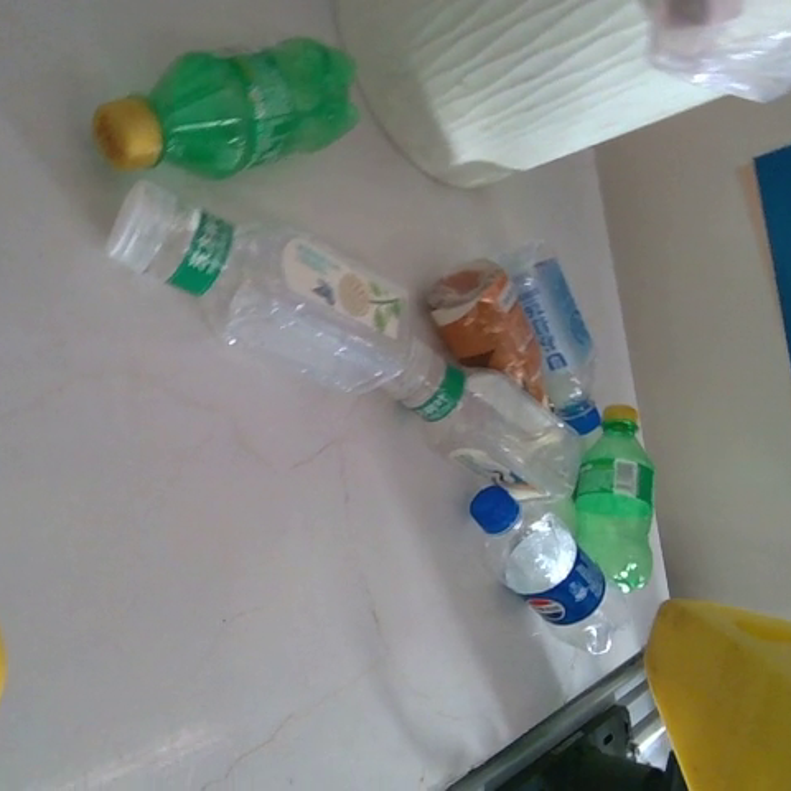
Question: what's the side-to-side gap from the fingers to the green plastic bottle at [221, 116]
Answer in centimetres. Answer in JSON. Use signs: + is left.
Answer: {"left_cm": 4.7}

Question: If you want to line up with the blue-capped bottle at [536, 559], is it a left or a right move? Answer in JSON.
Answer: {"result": "right"}

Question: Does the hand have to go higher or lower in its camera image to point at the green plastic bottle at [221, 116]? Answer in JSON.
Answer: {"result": "up"}

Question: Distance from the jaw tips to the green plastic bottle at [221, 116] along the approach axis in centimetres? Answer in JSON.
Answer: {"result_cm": 26.5}

